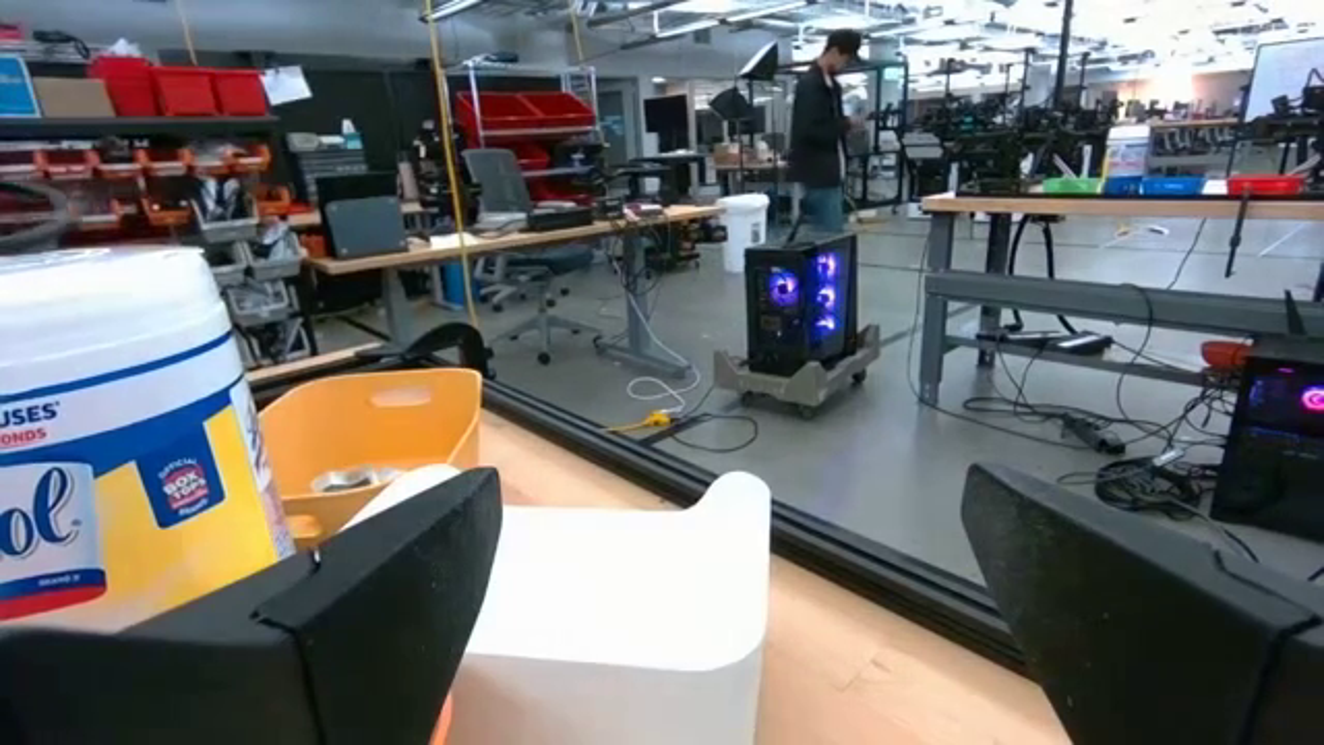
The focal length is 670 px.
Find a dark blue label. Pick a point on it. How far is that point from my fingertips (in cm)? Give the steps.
Where the fingertips would meet: pixel (728, 489), depth ≈ 10.9 cm
Dark blue label: pixel (176, 468), depth ≈ 16.6 cm
Ahead = object depth - fingertip depth = 16.6 - 10.9 = 5.7 cm
Right of the fingertips ≈ -13.2 cm
Down from the fingertips ≈ 0.5 cm
Total distance = √(ahead² + right² + down²) = √(5.7² + (-13.2)² + 0.5²) = 14.4 cm
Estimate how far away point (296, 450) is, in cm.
50.3
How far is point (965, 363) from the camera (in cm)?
311.5
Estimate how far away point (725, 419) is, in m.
2.714
